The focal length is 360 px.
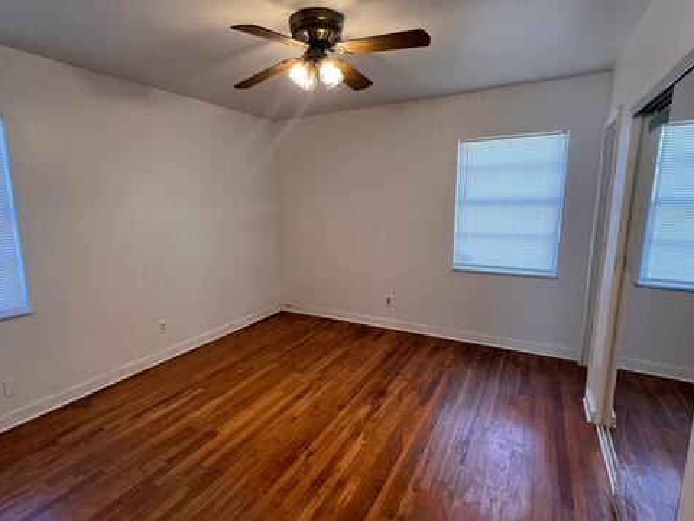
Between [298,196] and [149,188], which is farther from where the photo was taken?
[298,196]

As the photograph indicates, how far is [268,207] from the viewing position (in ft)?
15.3

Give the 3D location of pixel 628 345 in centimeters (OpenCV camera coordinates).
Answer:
(154, 47, 217)

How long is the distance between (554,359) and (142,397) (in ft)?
12.0

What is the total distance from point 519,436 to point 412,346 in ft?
4.94

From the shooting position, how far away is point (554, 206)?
3.54 meters

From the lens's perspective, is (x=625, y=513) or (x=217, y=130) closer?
(x=625, y=513)

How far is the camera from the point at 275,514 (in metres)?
1.75

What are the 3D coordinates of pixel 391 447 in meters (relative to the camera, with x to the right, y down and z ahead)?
(0.26, 1.16, 2.29)

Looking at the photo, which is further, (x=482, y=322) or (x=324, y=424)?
(x=482, y=322)

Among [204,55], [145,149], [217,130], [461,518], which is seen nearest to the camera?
[461,518]

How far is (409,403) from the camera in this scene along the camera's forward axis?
2.80m

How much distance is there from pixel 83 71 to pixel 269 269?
2.87 meters

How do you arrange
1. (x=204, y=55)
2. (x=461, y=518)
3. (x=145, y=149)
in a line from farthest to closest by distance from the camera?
1. (x=145, y=149)
2. (x=204, y=55)
3. (x=461, y=518)

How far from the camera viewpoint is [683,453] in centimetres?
135

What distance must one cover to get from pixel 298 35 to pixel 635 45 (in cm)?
200

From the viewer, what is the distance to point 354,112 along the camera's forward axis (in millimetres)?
4196

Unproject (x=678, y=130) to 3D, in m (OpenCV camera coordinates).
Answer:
(1.37, -0.54, 1.65)

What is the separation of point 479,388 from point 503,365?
0.57 m

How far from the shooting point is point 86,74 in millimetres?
2583

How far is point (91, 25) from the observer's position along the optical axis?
6.40 feet

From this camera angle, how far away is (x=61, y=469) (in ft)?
6.39

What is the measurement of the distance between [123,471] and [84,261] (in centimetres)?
160
